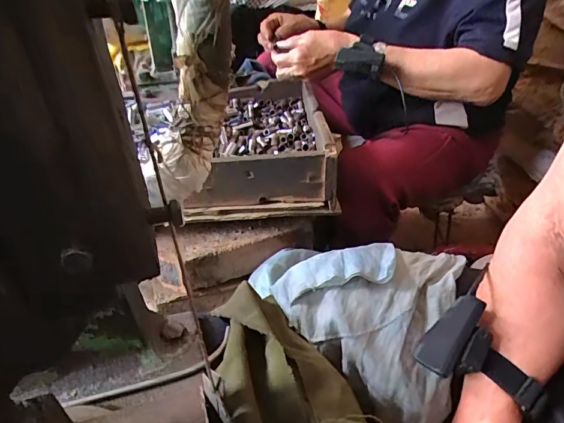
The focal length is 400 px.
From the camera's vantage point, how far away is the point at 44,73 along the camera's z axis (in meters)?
0.126

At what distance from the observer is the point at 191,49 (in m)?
0.288

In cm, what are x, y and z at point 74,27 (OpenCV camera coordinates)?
(-6.4, -5.6, 12.3)

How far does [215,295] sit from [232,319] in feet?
0.600

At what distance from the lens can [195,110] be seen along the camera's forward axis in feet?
1.019

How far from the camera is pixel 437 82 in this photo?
60.8 cm

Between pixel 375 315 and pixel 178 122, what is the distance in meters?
0.247

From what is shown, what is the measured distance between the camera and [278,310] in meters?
0.430

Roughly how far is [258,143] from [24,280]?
0.439 meters

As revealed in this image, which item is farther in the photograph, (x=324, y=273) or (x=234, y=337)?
(x=324, y=273)

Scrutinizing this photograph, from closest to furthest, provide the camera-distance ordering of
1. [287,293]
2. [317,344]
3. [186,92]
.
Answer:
[186,92]
[317,344]
[287,293]

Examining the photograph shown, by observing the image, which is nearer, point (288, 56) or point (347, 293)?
point (347, 293)

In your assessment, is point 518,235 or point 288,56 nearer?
point 518,235

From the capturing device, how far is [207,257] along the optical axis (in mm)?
514

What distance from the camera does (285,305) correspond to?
0.426m

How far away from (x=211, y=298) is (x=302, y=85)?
410mm

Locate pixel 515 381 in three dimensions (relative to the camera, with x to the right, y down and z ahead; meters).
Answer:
(0.183, 0.133, 0.315)

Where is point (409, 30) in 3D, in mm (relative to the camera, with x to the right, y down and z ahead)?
(211, -299, 666)

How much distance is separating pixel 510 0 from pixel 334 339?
21.51 inches

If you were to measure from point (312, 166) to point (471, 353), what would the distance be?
0.270 m

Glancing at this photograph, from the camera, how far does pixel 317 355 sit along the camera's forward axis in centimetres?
36.1

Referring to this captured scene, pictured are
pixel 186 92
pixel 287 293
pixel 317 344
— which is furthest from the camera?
pixel 287 293

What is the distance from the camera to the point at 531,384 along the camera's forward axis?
315 mm
